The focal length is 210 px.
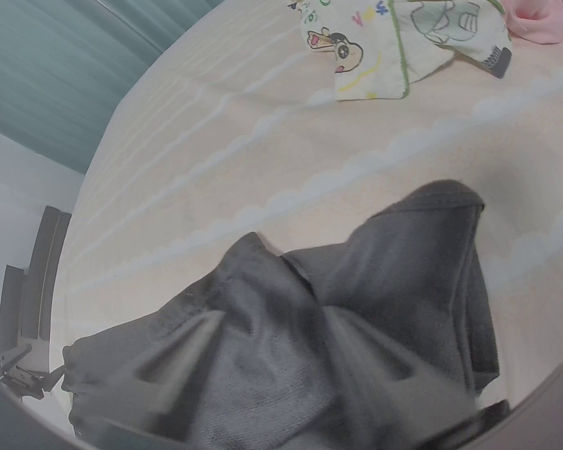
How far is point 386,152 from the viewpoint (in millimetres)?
111

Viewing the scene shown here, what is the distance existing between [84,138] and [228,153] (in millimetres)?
2228

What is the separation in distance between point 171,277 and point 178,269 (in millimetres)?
11

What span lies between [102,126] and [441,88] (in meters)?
2.206

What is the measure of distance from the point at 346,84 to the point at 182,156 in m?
0.192

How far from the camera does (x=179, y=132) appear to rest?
9.94 inches

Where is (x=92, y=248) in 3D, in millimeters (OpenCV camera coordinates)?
(-363, 55, 320)

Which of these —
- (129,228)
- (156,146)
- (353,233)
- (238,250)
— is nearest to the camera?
(353,233)

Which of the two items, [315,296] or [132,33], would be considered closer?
[315,296]

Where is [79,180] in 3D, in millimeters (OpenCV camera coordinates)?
(-2104, -420, 1612)

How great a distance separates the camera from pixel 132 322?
18.3 centimetres

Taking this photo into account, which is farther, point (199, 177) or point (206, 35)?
point (206, 35)

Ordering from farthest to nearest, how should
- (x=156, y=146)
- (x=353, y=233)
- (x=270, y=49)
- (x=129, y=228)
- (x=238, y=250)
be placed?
(x=156, y=146) > (x=129, y=228) > (x=270, y=49) > (x=238, y=250) > (x=353, y=233)

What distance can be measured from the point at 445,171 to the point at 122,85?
187.8cm

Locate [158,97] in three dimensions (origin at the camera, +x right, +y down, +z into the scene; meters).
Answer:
(-0.285, -0.292, 0.390)

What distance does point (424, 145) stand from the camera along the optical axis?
3.95 inches

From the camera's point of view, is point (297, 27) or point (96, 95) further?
point (96, 95)

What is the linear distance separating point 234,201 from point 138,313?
6.21 inches

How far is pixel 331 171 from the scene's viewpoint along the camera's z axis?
0.126 meters

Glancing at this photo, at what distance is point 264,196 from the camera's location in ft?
0.481

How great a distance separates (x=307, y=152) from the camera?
139 mm

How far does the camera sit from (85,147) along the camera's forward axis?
1.444 meters

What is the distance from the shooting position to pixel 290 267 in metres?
0.131
